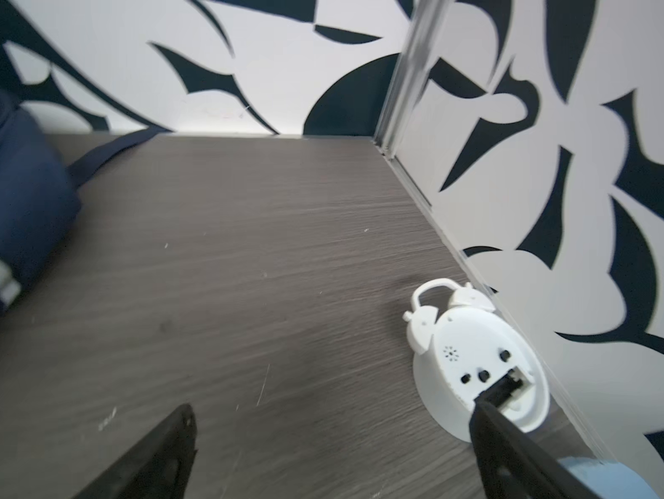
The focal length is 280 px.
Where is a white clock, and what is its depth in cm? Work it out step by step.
Location: (474, 363)
Opposite edges: (412, 367), (529, 347)
Span in the image = √((529 - 412)² + (367 - 347)²) = 119 px
Real span ≈ 9.2 cm
Distance from the camera = focal length · real span / span in the image = 280 · 9.2 / 119 = 21.6 cm
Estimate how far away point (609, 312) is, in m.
0.27
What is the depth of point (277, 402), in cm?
19.7
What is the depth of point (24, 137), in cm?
20.4
